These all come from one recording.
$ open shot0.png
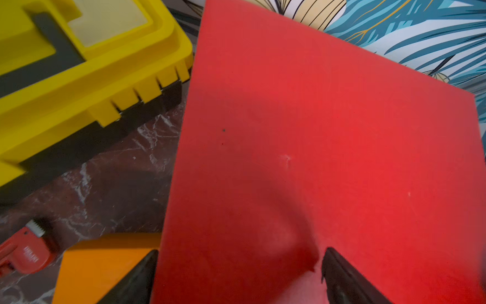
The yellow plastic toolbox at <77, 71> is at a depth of 0.172 meters.
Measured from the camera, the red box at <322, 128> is 0.126 meters away.
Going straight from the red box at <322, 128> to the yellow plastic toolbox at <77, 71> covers 0.219 meters.
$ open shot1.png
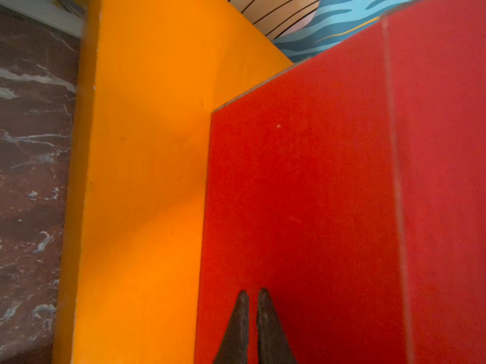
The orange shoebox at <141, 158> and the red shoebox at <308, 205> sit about 0.096 meters from each other.
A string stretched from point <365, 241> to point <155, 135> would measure 0.121 meters.
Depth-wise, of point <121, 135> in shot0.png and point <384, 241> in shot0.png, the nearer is point <384, 241> in shot0.png.
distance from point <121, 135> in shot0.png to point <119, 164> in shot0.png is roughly 0.051 meters
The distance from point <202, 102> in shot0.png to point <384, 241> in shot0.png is 0.138 meters.
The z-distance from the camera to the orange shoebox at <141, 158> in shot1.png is 0.122 meters.
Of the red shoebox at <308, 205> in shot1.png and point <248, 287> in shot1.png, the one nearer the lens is the red shoebox at <308, 205> in shot1.png.
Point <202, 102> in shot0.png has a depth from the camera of 0.107 meters.
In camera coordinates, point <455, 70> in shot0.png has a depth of 0.494 meters.
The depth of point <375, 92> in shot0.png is 0.149 meters.
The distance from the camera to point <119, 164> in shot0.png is 0.325 meters.
